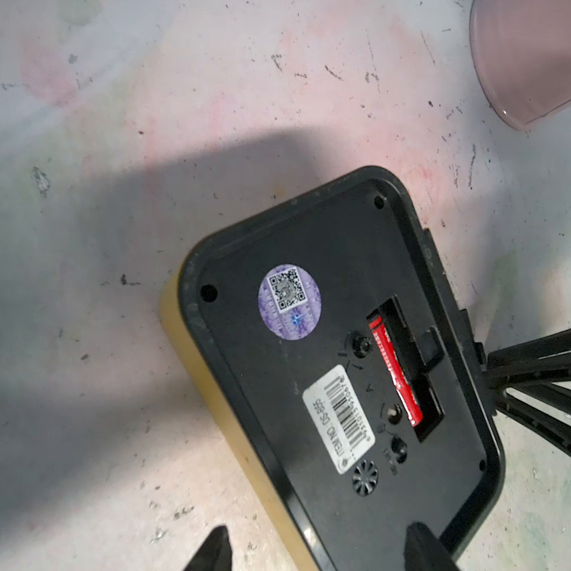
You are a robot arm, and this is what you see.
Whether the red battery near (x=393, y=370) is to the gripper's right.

Yes

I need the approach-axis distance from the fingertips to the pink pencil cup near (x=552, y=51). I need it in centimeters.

About 18.5 centimeters

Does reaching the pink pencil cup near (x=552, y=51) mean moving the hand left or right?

Right

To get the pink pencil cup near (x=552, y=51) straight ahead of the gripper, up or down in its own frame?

Up

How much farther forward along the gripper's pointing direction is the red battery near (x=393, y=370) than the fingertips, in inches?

About 2.1 inches

